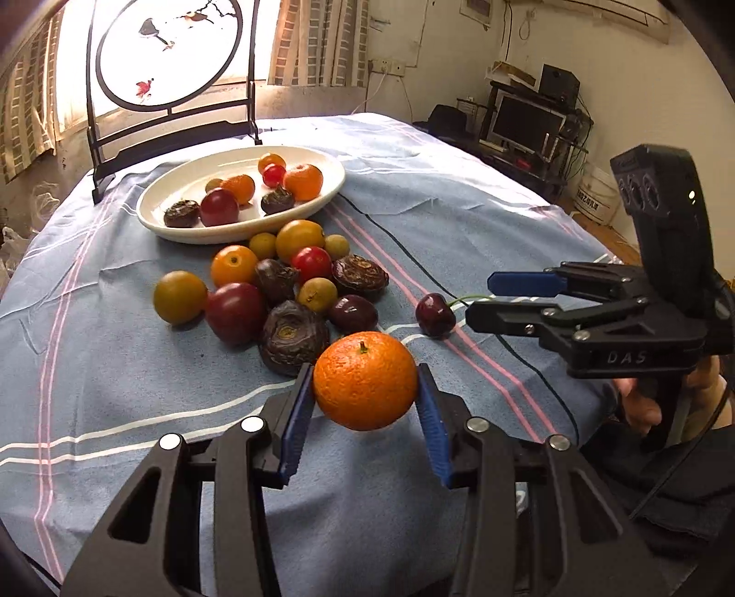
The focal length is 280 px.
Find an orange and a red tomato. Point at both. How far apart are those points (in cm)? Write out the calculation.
Orange: at (366, 376), depth ≈ 10.0 cm
Red tomato: at (312, 262), depth ≈ 19.3 cm
Offset in the image plane ≈ 6.6 cm
Depth offset = 19.3 − 10.0 = 9.3 cm
Distance = √(offset in the image plane² + depth offset²) = √(6.6² + 9.3²) = 11.4 cm
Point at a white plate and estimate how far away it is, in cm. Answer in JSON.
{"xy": [187, 179], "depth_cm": 31.3}
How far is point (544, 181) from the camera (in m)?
0.85
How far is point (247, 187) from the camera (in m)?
0.27
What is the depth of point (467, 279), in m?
0.24
